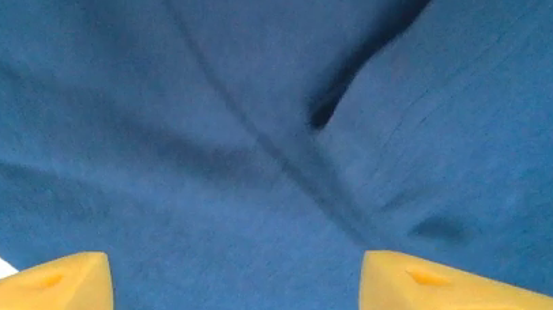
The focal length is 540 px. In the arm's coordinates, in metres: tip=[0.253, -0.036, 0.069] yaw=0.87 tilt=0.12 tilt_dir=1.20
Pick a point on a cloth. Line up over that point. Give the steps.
Cloth: pixel (233, 22)
Going straight down, the gripper lands at: (211, 137)
Error right in the picture ≈ 0.006 m
Error up in the picture ≈ 0.031 m
Picture right, in the arm's axes = (cos(yaw), sin(yaw)) = (cos(0.87), sin(0.87)) = (0.645, 0.764)
Picture up, in the arm's axes = (-sin(yaw), cos(yaw)) = (-0.764, 0.645)
Move = error right · picture right + error up · picture up = 0.006 · (0.645, 0.764) + 0.031 · (-0.764, 0.645) = (-0.020, 0.025) m
Goal = tip + move = (0.253, -0.036) + (-0.020, 0.025) = (0.233, -0.011) m
Distance to move = √((-0.020)² + 0.025²) = 0.032 m
Lined up already (within 0.02 m)? 0.032 ≥ 0.02, so no
